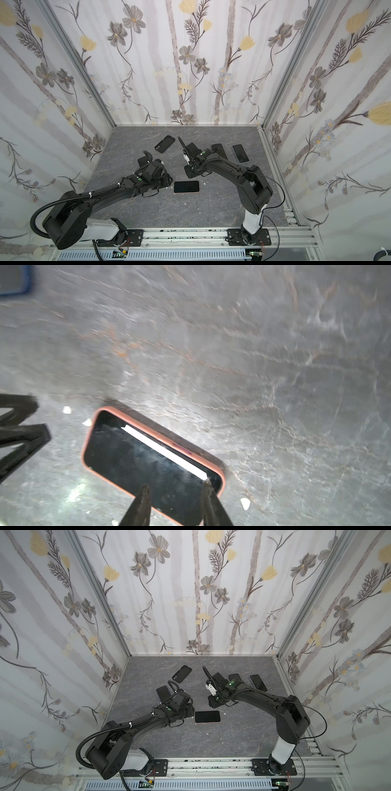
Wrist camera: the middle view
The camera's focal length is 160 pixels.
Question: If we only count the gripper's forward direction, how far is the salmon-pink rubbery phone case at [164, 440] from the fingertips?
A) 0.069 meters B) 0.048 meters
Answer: A

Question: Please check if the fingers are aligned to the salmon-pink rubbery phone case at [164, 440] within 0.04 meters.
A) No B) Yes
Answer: B

